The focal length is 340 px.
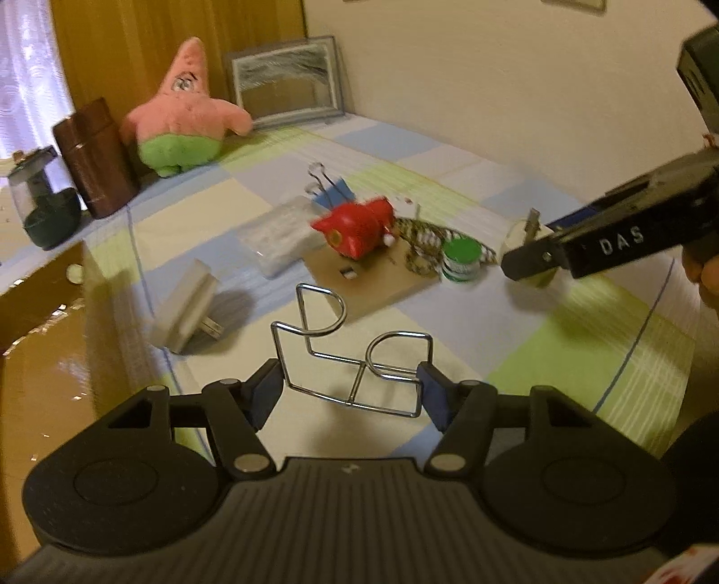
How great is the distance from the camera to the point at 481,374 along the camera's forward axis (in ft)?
0.670

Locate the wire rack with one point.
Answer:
[357,383]

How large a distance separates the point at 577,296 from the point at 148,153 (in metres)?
0.617

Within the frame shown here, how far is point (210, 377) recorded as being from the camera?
0.225 meters

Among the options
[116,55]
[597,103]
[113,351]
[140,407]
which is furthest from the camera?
[116,55]

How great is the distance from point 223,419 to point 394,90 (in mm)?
579

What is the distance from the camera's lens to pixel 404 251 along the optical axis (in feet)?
0.940

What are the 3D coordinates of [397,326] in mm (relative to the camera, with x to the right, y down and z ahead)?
(34, 30, 242)

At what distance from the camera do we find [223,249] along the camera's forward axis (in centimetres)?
33.4

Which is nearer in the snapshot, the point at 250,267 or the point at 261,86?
the point at 250,267

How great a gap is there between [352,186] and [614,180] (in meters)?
0.328

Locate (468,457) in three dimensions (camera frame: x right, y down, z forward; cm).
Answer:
(2.5, 3.6, 6.0)

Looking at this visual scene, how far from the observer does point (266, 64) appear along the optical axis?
526 millimetres

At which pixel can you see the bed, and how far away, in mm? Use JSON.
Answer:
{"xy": [562, 342], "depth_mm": 211}

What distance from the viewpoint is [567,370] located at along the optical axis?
194 millimetres

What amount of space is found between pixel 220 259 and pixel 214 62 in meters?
0.465

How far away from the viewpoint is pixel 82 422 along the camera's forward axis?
0.190 m

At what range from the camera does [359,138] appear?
51.7cm

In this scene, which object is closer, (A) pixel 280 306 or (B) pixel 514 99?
(A) pixel 280 306
